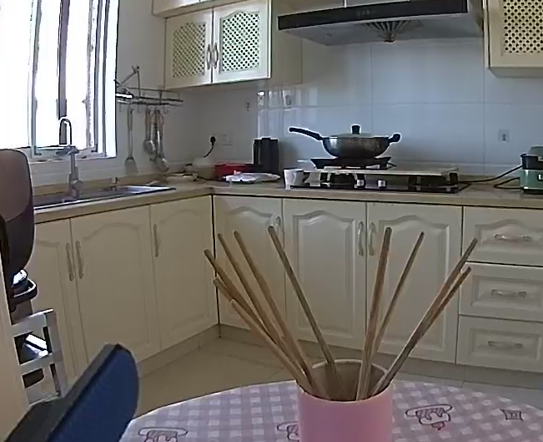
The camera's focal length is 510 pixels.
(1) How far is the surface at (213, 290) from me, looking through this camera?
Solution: 2.526 metres
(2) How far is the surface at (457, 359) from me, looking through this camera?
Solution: 1.953 metres
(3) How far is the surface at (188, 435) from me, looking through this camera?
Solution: 0.511 metres
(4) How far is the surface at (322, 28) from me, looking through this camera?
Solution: 2.223 metres
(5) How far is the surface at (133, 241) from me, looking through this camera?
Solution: 2.047 metres
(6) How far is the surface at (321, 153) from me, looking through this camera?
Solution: 2.686 metres
